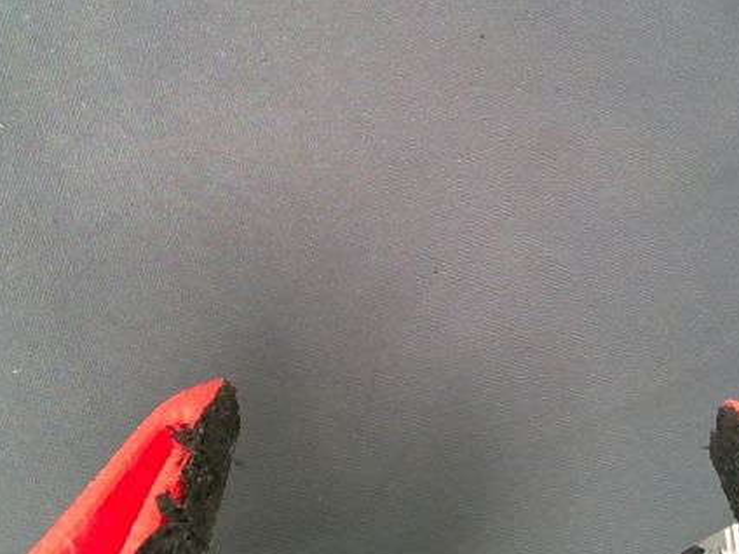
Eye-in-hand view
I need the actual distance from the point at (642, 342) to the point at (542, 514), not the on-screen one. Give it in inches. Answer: Roughly 2.5 inches
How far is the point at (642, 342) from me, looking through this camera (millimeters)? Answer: Roughly 218 millimeters
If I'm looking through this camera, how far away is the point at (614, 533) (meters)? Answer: Roughly 0.220 meters
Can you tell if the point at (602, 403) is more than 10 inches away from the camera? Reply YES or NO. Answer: NO
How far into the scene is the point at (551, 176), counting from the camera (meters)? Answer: Roughly 0.206 meters
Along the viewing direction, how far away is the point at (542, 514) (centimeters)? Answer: Roughly 21.3 centimeters
